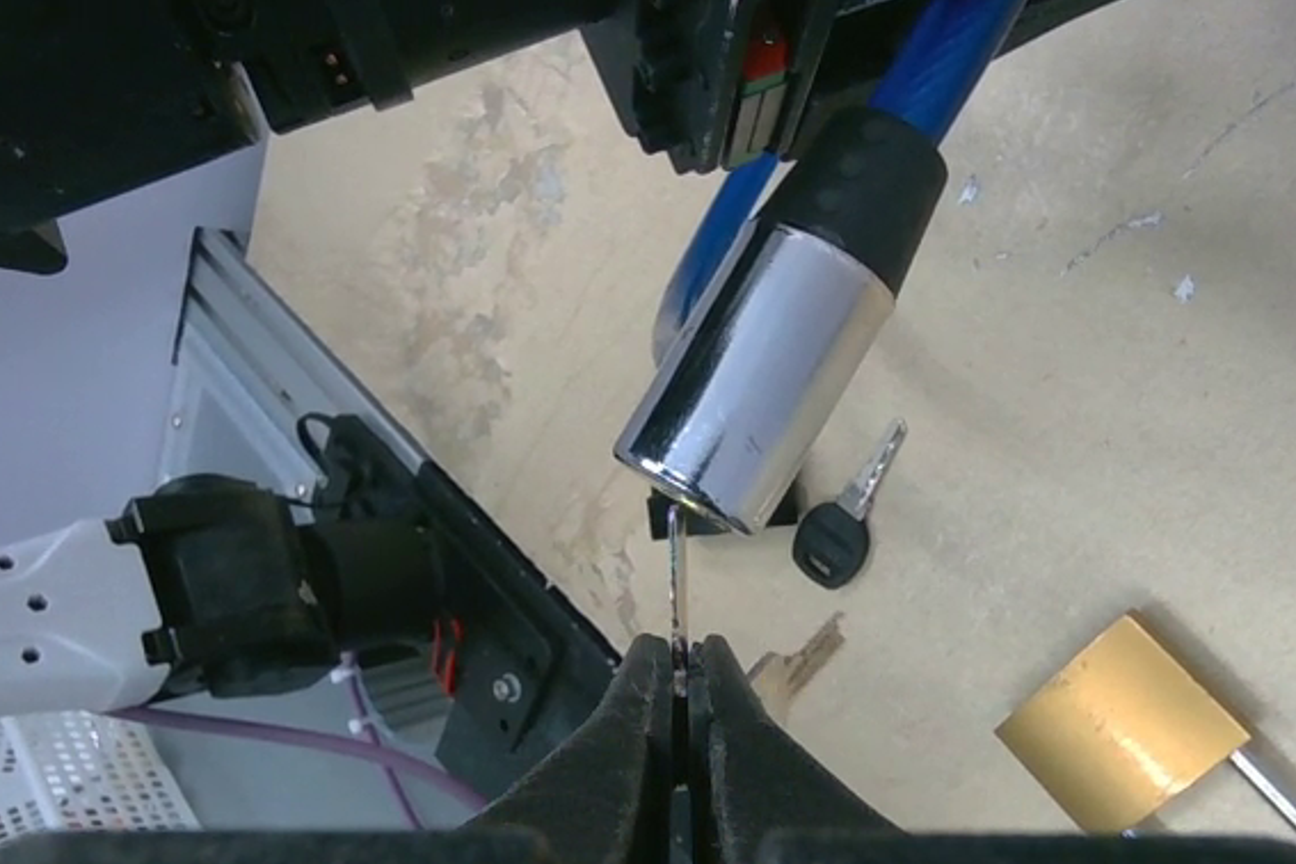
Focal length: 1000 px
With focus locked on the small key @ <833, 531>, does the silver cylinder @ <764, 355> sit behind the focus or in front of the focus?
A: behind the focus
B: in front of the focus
B

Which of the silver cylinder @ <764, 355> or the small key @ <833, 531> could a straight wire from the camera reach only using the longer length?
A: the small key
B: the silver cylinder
A

